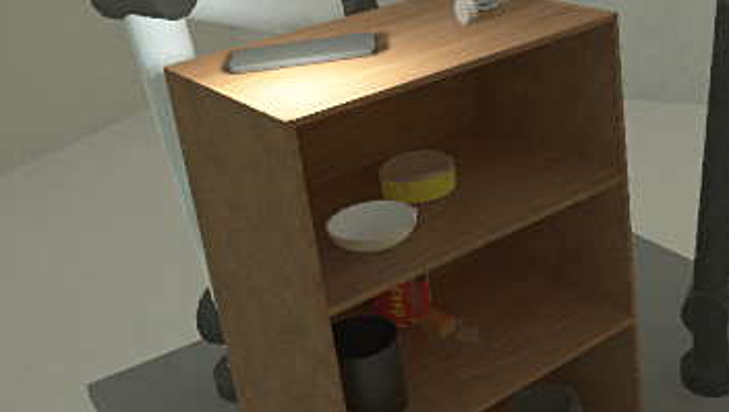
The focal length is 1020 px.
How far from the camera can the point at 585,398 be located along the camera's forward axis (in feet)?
4.470

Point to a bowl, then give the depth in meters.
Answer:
[371,224], 1.110 meters

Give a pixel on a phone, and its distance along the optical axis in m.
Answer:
[303, 52], 1.057 m

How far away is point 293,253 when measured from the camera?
0.976 metres

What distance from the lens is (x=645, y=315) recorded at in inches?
62.06

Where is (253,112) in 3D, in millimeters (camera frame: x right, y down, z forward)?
(-99, -85, 943)

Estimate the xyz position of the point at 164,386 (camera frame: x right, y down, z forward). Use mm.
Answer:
(-296, 269, 1634)

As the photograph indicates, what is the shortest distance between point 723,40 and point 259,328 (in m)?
0.624

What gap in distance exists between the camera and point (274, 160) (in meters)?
0.940

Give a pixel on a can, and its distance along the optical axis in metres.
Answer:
(417,177), 1.136 metres

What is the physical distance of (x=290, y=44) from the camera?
109.5 cm

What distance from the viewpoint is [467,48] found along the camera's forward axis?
101.9 cm

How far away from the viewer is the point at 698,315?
1.324 m

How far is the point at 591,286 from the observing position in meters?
1.265
